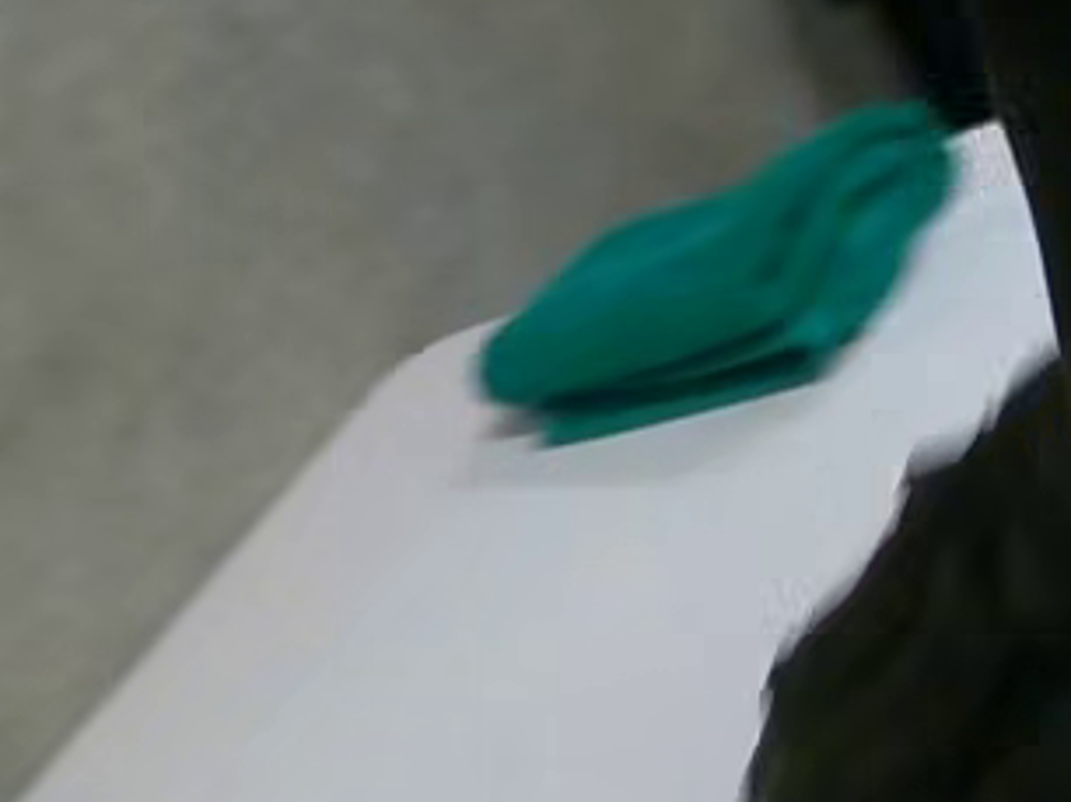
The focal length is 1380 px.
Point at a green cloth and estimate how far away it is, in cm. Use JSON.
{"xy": [722, 299], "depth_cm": 59.7}
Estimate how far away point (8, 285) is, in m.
0.817
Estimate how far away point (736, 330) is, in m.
0.596
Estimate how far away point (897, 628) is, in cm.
18.0
